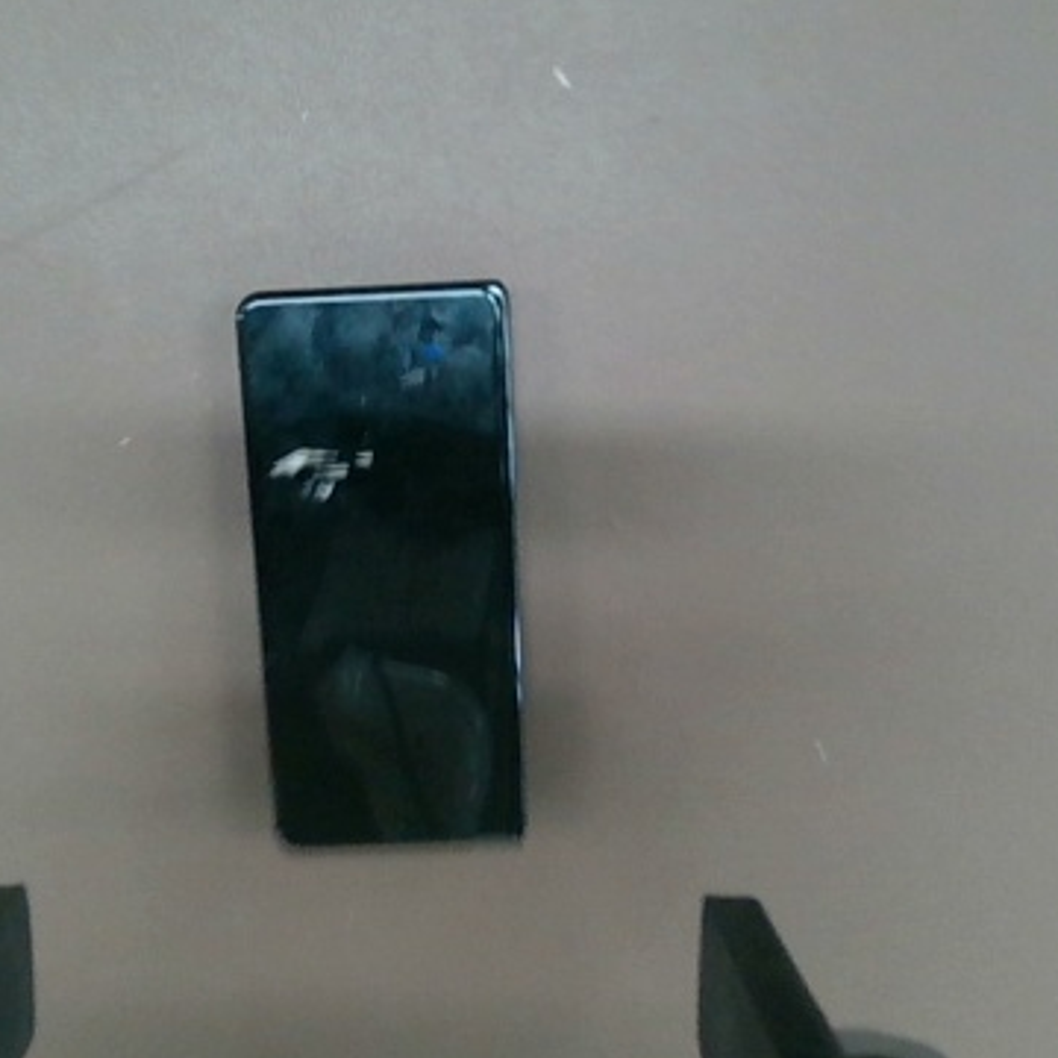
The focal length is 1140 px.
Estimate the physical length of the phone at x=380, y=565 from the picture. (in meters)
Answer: 0.154
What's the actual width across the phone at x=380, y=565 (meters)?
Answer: 0.069
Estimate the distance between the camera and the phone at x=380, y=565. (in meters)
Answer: 0.306
